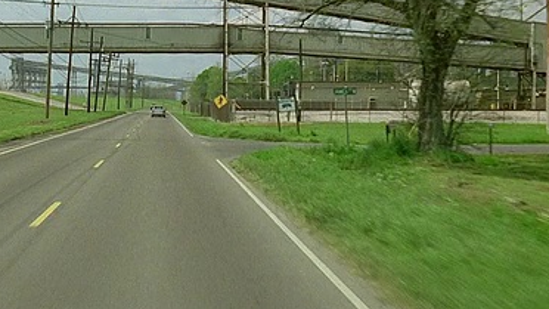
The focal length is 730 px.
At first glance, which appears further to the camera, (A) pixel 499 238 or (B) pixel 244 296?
(A) pixel 499 238

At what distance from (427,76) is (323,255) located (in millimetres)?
14253

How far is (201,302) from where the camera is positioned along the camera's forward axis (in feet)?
22.0

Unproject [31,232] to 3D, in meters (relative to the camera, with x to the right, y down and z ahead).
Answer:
(-3.34, 1.08, 9.89)

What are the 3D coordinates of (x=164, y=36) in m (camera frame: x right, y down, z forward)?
(-10.37, -11.15, 68.22)

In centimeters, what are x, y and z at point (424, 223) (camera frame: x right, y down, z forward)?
(211, 98, 1074)

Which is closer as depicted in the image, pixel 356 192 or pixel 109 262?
pixel 109 262

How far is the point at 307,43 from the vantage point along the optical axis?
218ft

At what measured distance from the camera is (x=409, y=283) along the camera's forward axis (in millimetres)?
7560

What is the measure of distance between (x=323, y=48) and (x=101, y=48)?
78.5 feet

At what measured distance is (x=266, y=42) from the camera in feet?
173

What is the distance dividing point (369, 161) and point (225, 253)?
13065 mm

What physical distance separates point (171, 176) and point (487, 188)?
7607mm

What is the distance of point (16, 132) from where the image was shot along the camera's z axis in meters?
36.7

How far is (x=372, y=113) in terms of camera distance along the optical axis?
6468 cm

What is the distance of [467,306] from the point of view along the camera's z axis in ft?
21.5

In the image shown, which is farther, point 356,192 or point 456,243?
point 356,192

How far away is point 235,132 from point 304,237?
3389 centimetres

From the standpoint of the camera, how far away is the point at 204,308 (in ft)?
21.3

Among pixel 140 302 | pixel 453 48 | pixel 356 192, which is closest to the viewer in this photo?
pixel 140 302

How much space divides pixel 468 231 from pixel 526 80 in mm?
48205

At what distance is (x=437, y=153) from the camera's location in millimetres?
22427

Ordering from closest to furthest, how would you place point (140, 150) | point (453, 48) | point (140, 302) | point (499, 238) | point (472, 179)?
point (140, 302), point (499, 238), point (472, 179), point (453, 48), point (140, 150)
